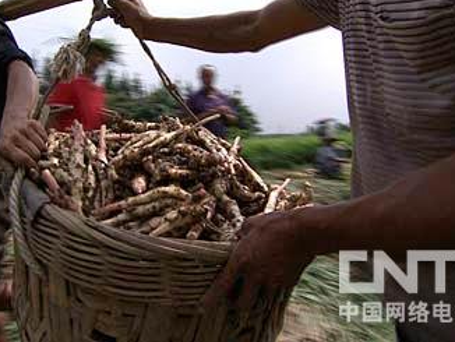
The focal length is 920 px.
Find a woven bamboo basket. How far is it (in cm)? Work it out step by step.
Location: (119, 284)
Edges: (16, 256), (281, 325)
Apparent size = √((281 − 16)² + (325 − 256)²) = 274 px
True size ≈ 44.1 cm
Distance from the camera = focal length × true size / apparent size = 920 × 44.1 / 274 = 148.1 cm
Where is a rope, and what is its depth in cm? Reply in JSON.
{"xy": [67, 73], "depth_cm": 185.2}
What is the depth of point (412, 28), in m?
1.504
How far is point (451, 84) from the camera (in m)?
1.493
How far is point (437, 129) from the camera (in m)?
1.538
